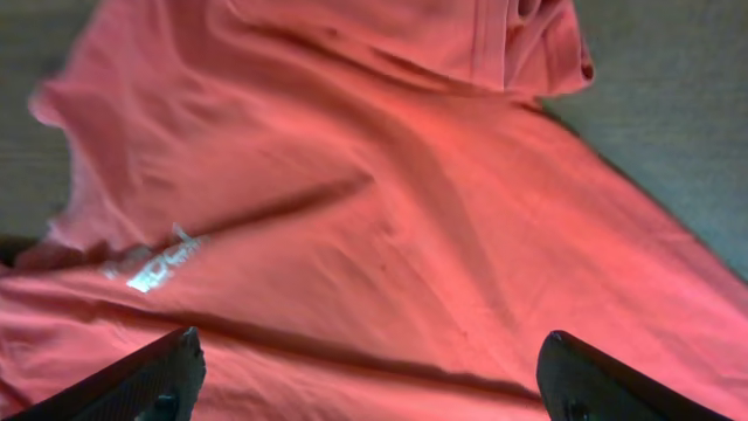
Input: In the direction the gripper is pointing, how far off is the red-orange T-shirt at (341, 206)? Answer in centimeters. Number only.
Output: 15.5
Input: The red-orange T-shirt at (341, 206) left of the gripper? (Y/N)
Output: Y.
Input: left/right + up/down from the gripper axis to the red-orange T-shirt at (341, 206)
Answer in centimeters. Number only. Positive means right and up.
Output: [-2.0, -3.1]
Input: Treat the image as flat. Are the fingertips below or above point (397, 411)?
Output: Above.
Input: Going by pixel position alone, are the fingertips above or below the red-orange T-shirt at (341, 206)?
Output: Below.
